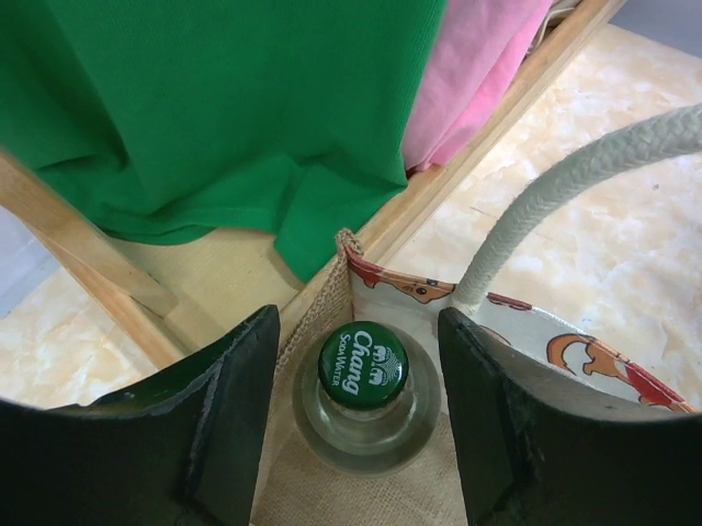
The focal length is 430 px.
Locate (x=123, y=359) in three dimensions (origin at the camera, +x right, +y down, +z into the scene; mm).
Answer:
(-164, 68, 300)

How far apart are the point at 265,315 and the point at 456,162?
21.5 centimetres

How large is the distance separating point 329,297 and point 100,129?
203 mm

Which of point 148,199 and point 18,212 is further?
point 148,199

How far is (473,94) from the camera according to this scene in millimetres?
242

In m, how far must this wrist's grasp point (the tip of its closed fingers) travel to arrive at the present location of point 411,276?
0.026

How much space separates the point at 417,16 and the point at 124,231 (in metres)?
0.264

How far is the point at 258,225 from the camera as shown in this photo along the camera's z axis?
0.315 meters

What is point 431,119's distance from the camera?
0.249m

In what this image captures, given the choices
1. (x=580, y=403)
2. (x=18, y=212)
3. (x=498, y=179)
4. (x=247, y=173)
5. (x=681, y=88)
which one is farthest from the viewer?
(x=681, y=88)

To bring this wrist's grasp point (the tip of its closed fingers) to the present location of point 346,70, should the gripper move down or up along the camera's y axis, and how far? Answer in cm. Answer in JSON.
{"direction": "up", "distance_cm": 11.6}

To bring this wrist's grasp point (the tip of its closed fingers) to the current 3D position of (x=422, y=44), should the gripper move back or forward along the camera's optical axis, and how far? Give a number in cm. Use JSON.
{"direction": "forward", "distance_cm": 3.4}

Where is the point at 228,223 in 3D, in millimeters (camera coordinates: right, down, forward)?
(-94, -30, 315)

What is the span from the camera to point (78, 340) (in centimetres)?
30.7

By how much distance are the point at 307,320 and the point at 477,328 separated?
0.194ft

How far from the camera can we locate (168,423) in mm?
65

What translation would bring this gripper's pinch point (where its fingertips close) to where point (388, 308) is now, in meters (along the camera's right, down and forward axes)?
(0.012, -0.001, 0.024)

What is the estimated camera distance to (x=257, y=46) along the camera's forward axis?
0.704ft

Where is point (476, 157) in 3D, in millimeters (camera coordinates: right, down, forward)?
(96, -85, 341)

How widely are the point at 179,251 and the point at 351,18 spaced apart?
0.723 ft

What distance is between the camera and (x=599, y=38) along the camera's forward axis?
42.1cm

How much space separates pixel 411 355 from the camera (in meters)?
0.171

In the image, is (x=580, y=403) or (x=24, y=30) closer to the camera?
(x=580, y=403)

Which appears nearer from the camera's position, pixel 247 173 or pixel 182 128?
pixel 182 128

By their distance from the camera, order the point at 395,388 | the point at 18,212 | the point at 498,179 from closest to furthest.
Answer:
the point at 395,388 < the point at 18,212 < the point at 498,179

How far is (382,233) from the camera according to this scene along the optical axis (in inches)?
10.85

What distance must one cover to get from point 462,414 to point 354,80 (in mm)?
169
